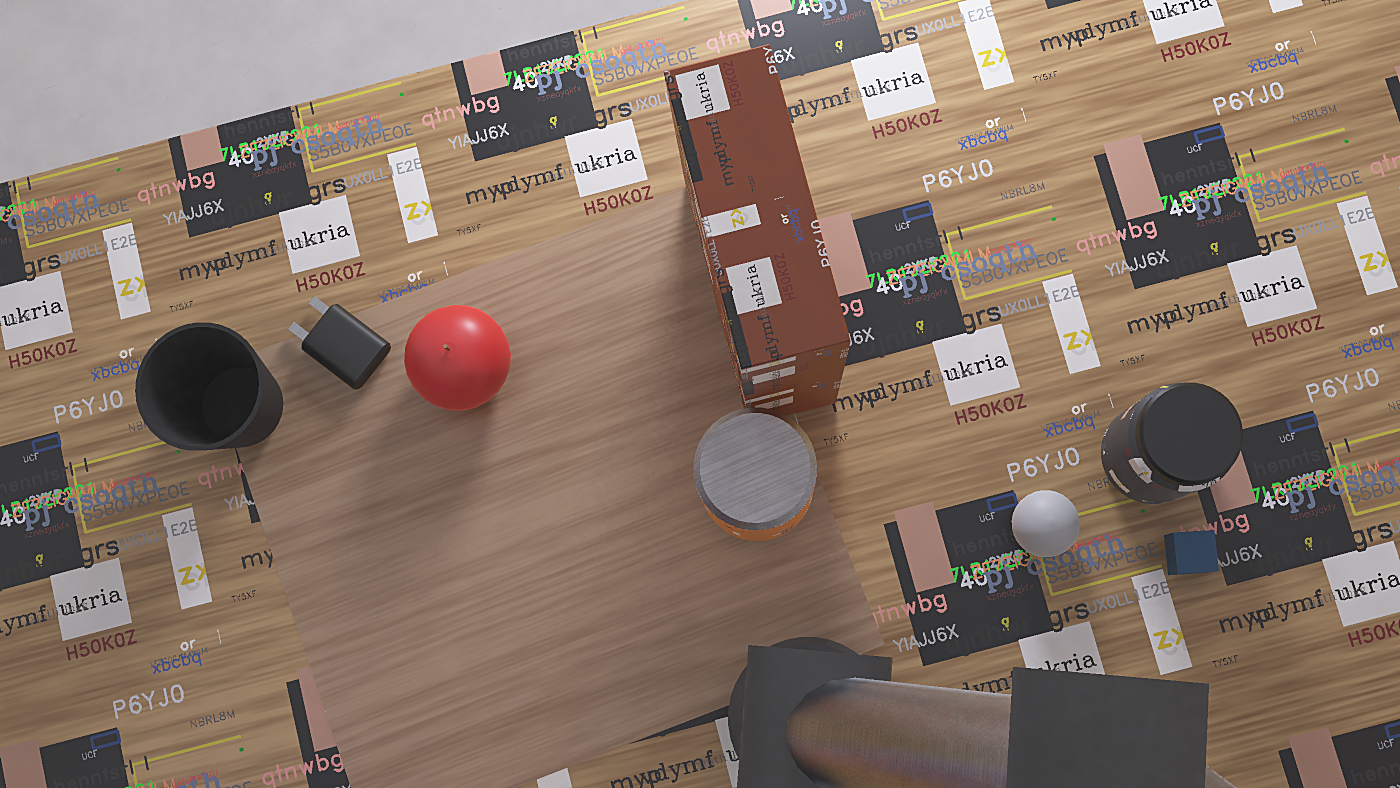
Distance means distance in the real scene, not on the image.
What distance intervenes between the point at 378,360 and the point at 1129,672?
533 millimetres

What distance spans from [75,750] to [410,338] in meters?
0.351

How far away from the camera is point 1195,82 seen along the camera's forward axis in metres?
1.137

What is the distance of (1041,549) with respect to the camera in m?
1.061

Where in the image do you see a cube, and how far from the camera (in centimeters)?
[1191, 552], 106.4 centimeters

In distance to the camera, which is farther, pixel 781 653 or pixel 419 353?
pixel 419 353

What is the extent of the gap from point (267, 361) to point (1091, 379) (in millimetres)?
553

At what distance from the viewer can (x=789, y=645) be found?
3.469 feet

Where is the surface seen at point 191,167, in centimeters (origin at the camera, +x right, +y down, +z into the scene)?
(-35.1, -15.7, 116.0)

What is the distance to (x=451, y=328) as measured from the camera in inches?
42.15

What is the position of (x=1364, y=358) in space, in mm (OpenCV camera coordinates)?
(437, -23, 1104)

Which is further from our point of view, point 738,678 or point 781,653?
point 738,678

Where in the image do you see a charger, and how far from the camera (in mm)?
(343,344), 1119 mm

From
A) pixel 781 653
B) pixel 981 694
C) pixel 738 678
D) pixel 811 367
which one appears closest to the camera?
pixel 981 694

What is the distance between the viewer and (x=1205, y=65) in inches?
44.83

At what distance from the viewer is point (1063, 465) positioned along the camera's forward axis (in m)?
1.102

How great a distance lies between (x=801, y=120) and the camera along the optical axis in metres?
1.145

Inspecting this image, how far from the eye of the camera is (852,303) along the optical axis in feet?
3.690

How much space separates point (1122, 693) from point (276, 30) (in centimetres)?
148.5
